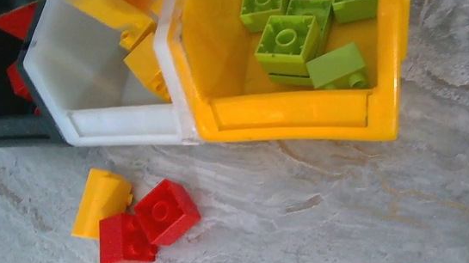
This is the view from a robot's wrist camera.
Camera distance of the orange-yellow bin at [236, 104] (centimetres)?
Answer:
About 19.7 centimetres.
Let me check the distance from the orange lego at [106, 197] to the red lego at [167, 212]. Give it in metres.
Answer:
About 0.052 metres.
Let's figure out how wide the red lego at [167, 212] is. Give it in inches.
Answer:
About 1.4 inches.
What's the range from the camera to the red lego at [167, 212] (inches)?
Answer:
About 8.6 inches.
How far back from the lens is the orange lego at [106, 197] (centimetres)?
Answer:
About 23.6 centimetres.
